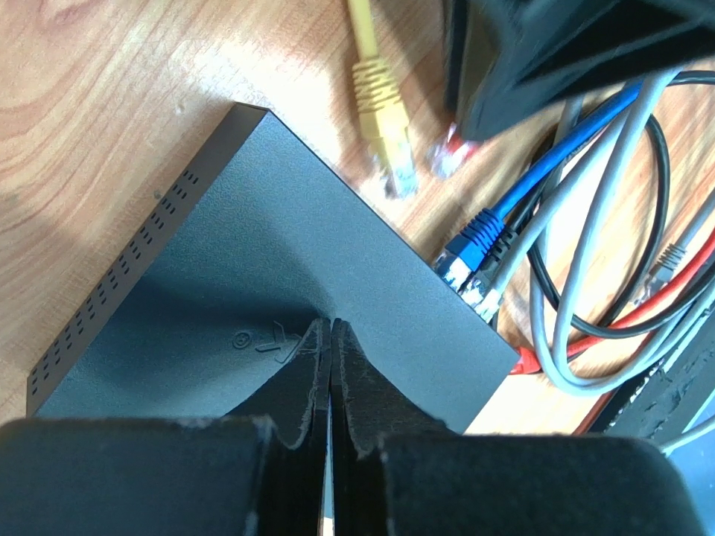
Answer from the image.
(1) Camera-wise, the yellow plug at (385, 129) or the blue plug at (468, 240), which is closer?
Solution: The yellow plug
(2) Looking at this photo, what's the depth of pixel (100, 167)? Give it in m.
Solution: 0.125m
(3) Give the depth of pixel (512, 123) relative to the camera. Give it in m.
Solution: 0.159m
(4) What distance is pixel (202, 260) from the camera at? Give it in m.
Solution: 0.124m
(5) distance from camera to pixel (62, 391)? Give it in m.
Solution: 0.119m
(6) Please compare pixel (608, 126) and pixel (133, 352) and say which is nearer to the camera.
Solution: Pixel (133, 352)
